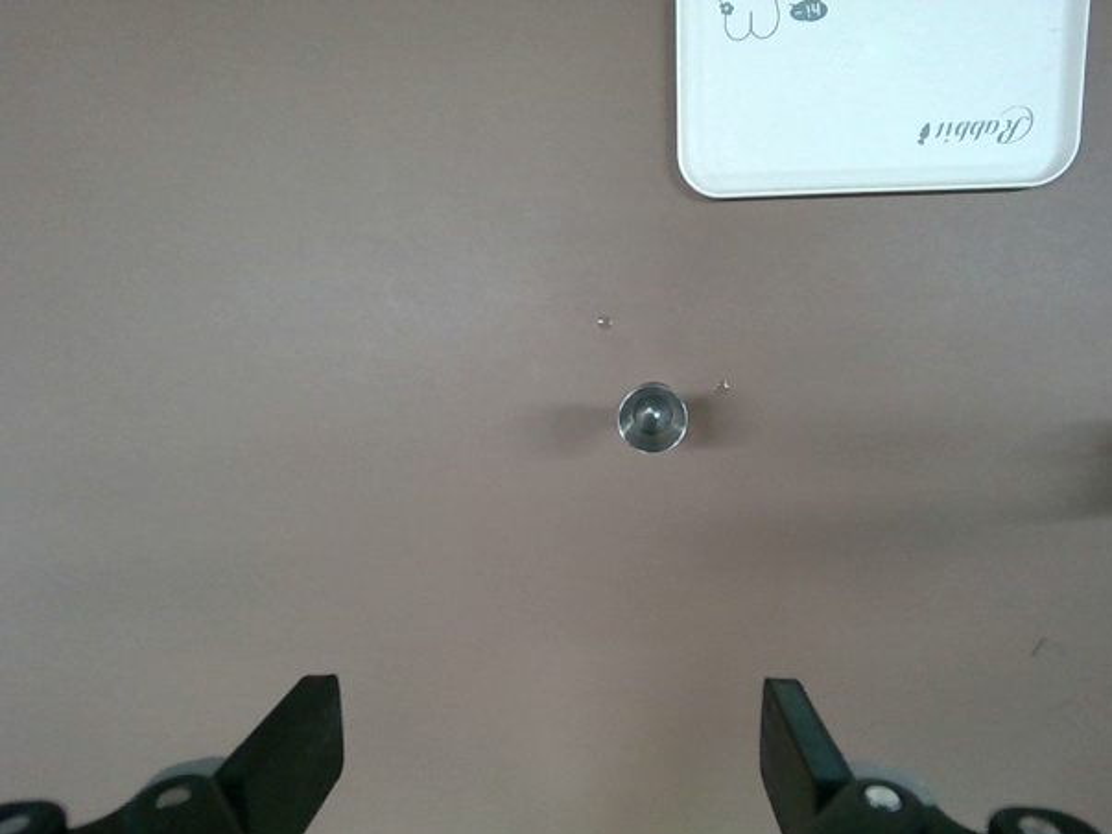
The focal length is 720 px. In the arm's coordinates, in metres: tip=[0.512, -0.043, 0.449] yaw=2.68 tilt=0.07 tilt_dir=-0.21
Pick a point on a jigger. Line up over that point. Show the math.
Jigger: at (651, 419)
Spot straight below the gripper: (622, 466)
Error right in the picture ≈ 0.025 m
Error up in the picture ≈ 0.042 m
Picture right, in the arm's axes = (cos(yaw), sin(yaw)) = (cos(2.68), sin(2.68)) = (-0.895, 0.445)
Picture up, in the arm's axes = (-sin(yaw), cos(yaw)) = (-0.445, -0.895)
Move = error right × picture right + error up × picture up = 0.025 × (-0.895, 0.445) + 0.042 × (-0.445, -0.895) = (-0.041, -0.026) m
Target = tip + move = (0.512, -0.043) + (-0.041, -0.026) = (0.471, -0.069) m
Length of the move = √((-0.041)² + (-0.026)²) = 0.049 m
Lined up before the move (within 0.02 m)? 0.049 ≥ 0.02, so no
